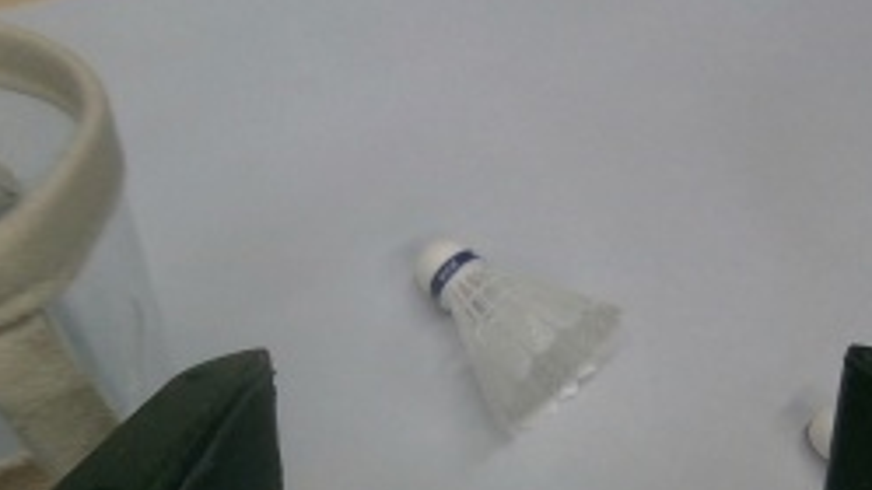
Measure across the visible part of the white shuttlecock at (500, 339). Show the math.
True size ≈ 4.4 cm
Endpoints: (481, 389), (524, 279)
Size in the image = √((524 − 481)² + (389 − 279)²) = 118 px
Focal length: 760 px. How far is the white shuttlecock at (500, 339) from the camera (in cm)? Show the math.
Distance from the camera = focal length × true size / size in the image = 760 × 4.4 / 118 = 28.3 cm
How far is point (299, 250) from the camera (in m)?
0.311
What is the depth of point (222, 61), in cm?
33.6
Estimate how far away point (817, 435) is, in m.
0.338
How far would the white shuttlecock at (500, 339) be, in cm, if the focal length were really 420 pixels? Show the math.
Distance from the camera = focal length × true size / size in the image = 420 × 4.4 / 118 = 15.7 cm
